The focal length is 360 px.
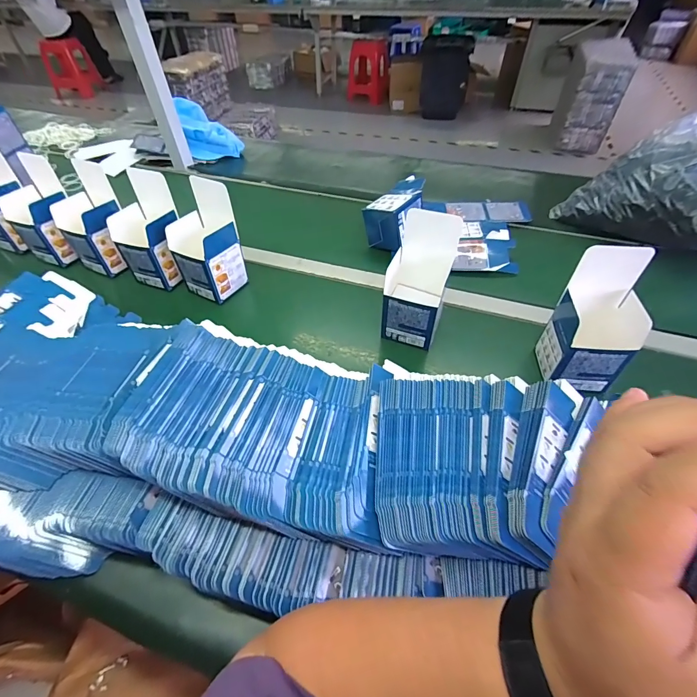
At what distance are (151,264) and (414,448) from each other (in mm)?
560

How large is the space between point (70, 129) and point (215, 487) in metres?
1.45

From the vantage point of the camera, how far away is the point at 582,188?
75.5 centimetres

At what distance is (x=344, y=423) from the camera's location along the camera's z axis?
0.38 m

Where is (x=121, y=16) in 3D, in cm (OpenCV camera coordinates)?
(-47.5, -69.6, 75.6)

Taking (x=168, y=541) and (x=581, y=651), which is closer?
(x=581, y=651)

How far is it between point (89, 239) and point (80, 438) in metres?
0.45

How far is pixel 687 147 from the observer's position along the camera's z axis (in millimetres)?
701

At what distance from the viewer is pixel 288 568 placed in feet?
1.07

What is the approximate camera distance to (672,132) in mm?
679

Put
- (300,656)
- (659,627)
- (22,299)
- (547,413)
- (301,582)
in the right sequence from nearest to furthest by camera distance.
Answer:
(659,627) < (300,656) < (301,582) < (547,413) < (22,299)

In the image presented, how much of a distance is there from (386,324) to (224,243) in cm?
30.6

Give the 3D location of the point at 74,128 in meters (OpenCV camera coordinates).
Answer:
(-0.904, -0.727, 1.192)

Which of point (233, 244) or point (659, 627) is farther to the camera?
point (233, 244)

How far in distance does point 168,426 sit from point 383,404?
21.7cm

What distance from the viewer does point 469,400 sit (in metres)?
0.39

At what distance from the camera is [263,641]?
0.27 metres

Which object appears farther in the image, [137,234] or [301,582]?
[137,234]

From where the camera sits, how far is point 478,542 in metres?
0.31

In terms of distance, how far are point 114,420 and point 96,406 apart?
1.46 inches

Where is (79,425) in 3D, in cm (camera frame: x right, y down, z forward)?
(-27.5, 7.8, 36.8)

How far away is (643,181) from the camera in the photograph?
0.67 metres

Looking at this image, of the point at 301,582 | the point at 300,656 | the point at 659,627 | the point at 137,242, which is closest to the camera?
the point at 659,627
